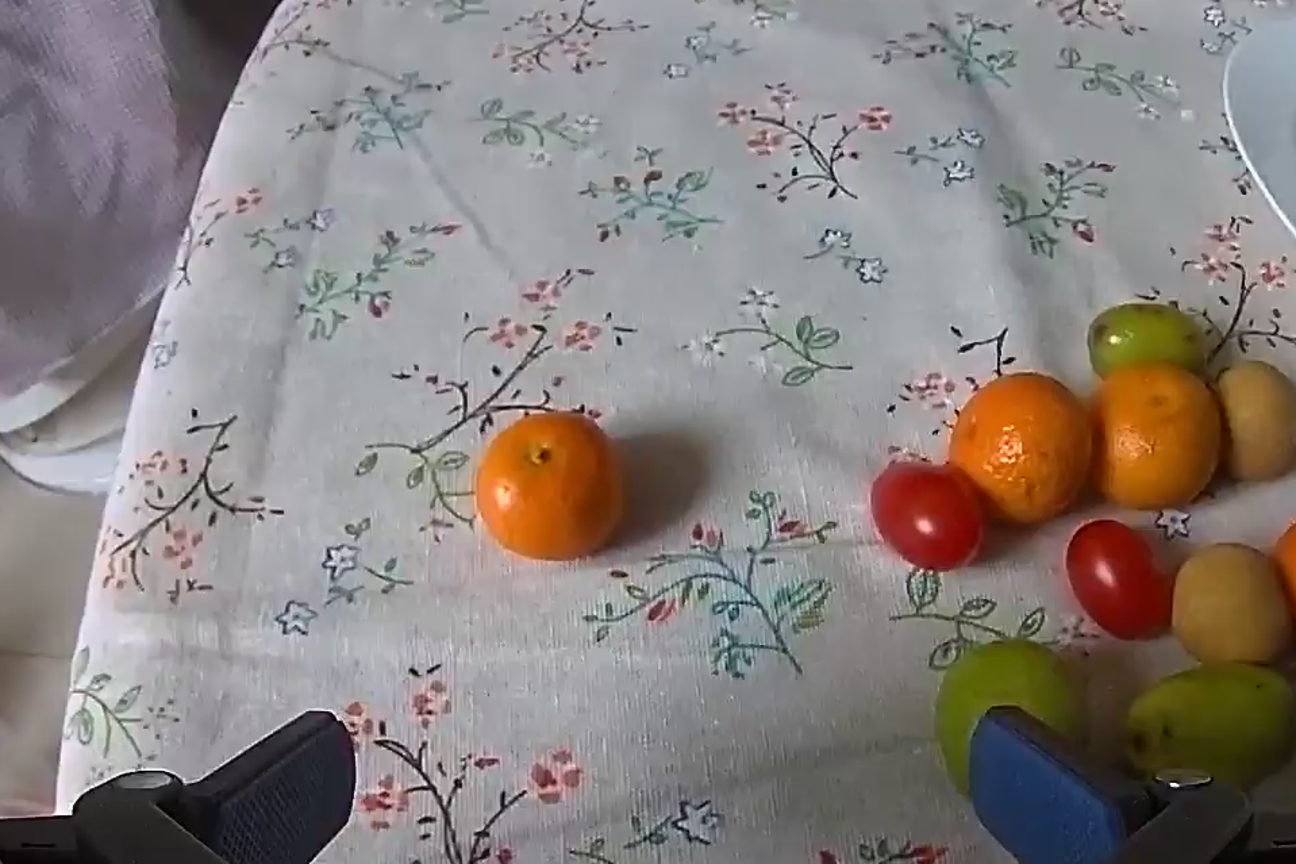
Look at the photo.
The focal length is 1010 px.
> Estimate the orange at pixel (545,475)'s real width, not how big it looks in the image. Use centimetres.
3.2 centimeters
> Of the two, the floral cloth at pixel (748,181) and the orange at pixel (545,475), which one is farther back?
The floral cloth
